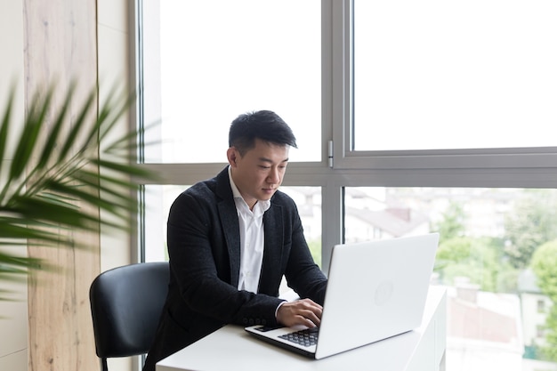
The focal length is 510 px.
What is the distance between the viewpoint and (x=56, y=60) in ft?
7.24

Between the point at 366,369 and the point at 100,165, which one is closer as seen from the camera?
the point at 100,165

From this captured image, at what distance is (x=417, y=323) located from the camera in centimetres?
147

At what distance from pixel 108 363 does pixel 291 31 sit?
1.78 m

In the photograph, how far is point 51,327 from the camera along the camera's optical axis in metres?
2.20

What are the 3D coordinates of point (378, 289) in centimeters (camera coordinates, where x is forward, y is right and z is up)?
(129, 26, -27)

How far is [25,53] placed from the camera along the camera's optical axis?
205 cm

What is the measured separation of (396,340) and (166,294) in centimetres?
91

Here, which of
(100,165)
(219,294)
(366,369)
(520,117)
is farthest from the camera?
(520,117)

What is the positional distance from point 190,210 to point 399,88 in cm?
98

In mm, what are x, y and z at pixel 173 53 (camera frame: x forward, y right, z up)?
(2504, -521, 651)

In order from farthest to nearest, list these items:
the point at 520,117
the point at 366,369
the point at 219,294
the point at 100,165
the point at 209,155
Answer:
1. the point at 209,155
2. the point at 520,117
3. the point at 219,294
4. the point at 366,369
5. the point at 100,165

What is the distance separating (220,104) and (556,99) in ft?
4.57

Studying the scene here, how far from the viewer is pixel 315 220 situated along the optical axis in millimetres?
2213

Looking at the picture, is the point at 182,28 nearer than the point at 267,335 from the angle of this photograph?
No

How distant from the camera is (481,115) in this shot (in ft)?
6.23

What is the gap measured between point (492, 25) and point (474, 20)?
0.07m

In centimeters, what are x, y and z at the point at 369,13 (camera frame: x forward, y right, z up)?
(208, 37, 70)

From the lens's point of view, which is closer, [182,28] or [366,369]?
[366,369]

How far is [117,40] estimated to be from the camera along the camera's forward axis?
98.7 inches

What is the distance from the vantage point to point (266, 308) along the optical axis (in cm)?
146

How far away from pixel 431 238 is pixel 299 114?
984 mm

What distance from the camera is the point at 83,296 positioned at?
237 centimetres
